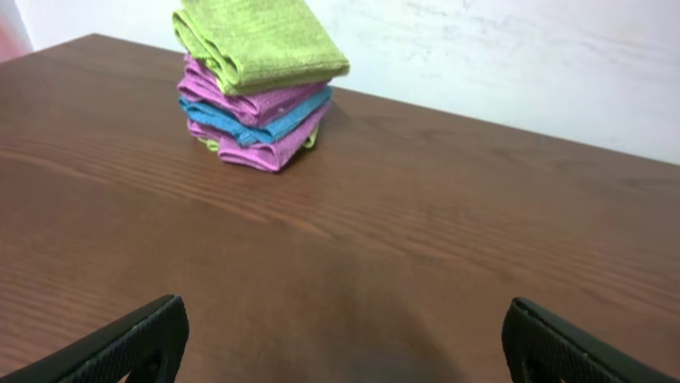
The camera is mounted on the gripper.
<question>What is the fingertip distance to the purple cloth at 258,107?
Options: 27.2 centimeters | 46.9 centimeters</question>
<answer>27.2 centimeters</answer>
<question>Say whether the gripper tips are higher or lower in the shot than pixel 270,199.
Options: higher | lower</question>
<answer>lower</answer>
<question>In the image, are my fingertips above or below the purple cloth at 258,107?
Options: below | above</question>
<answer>below</answer>
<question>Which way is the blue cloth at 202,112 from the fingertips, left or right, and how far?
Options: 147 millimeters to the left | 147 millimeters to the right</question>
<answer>147 millimeters to the left</answer>
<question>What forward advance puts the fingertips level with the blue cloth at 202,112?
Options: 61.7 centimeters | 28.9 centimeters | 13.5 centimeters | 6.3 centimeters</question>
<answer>28.9 centimeters</answer>
